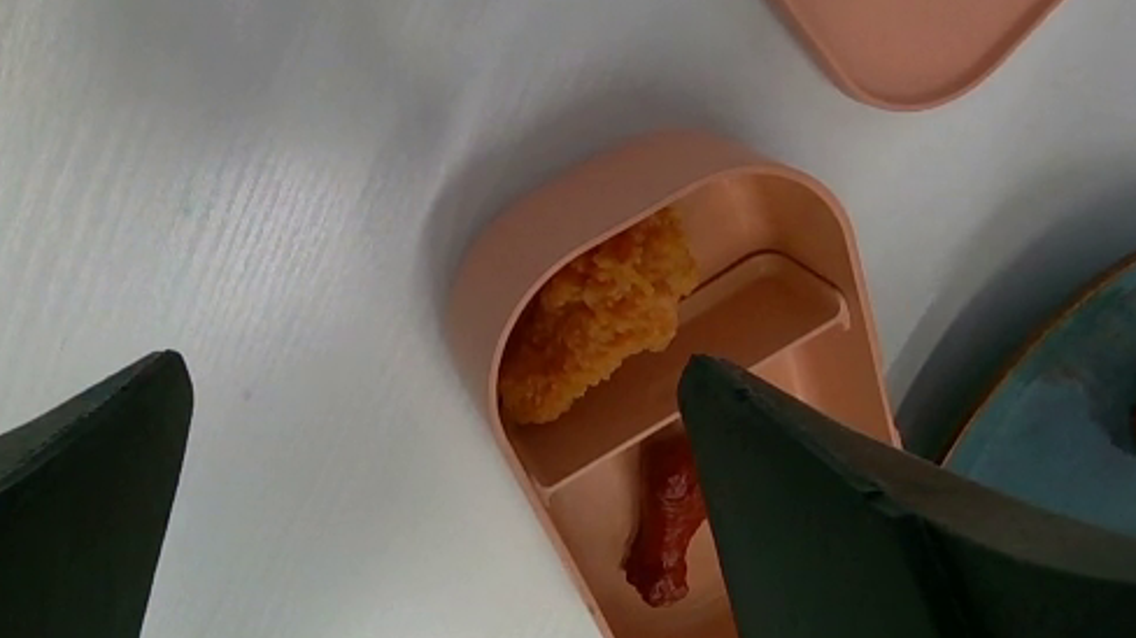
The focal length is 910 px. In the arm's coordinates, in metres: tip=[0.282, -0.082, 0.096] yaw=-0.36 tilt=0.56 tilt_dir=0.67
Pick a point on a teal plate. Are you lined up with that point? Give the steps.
Teal plate: pixel (1051, 441)
Where the gripper would land: (338, 210)
Gap right in the image ≈ 0.265 m
Gap up in the image ≈ -0.114 m
Image right, in the arm's axes = (cos(yaw), sin(yaw)) = (cos(-0.36), sin(-0.36)) = (0.936, -0.352)
Image up, in the arm's axes = (-sin(yaw), cos(yaw)) = (0.352, 0.936)
Move = gap right × image right + gap up × image up = 0.265 × (0.936, -0.352) + (-0.114) × (0.352, 0.936) = (0.208, -0.200) m
New position = tip + move = (0.282, -0.082) + (0.208, -0.200) = (0.490, -0.282) m
Distance to move = √(0.208² + (-0.200)²) = 0.289 m
Lined up (within 0.02 m)? 0.289 ≥ 0.02, so no
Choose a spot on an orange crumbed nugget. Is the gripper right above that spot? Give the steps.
Orange crumbed nugget: pixel (606, 310)
Where the gripper would land: (338, 210)
Gap right in the image ≈ 0.056 m
Gap up in the image ≈ -0.017 m
Image right, in the arm's axes = (cos(yaw), sin(yaw)) = (cos(-0.36), sin(-0.36)) = (0.936, -0.352)
Image up, in the arm's axes = (-sin(yaw), cos(yaw)) = (0.352, 0.936)
Move = gap right × image right + gap up × image up = 0.056 × (0.936, -0.352) + (-0.017) × (0.352, 0.936) = (0.046, -0.036) m
New position = tip + move = (0.282, -0.082) + (0.046, -0.036) = (0.328, -0.118) m
Distance to move = √(0.046² + (-0.036)²) = 0.058 m
Lined up (within 0.02 m)? 0.058 ≥ 0.02, so no
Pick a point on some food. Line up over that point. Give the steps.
Food: pixel (673, 511)
Where the gripper would land: (338, 210)
Gap right in the image ≈ 0.092 m
Gap up in the image ≈ -0.095 m
Image right, in the arm's axes = (cos(yaw), sin(yaw)) = (cos(-0.36), sin(-0.36)) = (0.936, -0.352)
Image up, in the arm's axes = (-sin(yaw), cos(yaw)) = (0.352, 0.936)
Move = gap right × image right + gap up × image up = 0.092 × (0.936, -0.352) + (-0.095) × (0.352, 0.936) = (0.053, -0.121) m
New position = tip + move = (0.282, -0.082) + (0.053, -0.121) = (0.335, -0.203) m
Distance to move = √(0.053² + (-0.121)²) = 0.132 m
Lined up before moving (within 0.02 m)? 0.132 ≥ 0.02, so no
